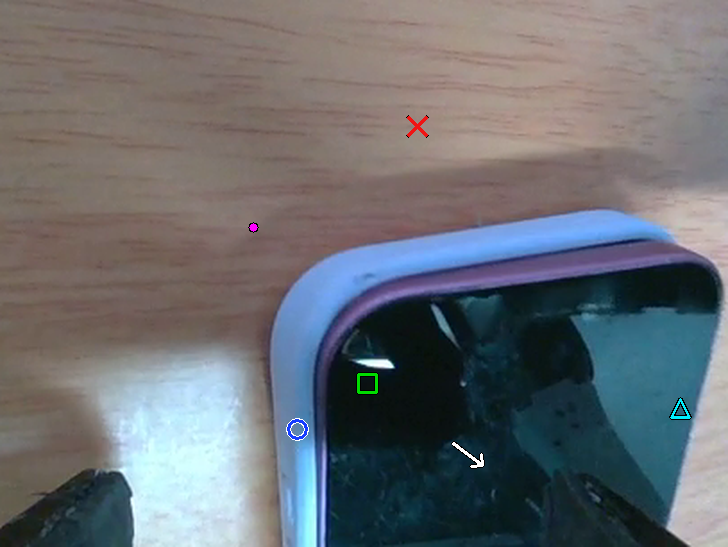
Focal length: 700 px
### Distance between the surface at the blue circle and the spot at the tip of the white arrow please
approximately 3.4 centimetres

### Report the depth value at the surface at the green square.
approximately 9.7 centimetres

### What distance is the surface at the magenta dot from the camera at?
approximately 9.8 centimetres

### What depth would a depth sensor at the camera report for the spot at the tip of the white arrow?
approximately 11.3 centimetres

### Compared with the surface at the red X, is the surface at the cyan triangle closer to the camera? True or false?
false

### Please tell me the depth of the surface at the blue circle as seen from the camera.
approximately 9.7 centimetres

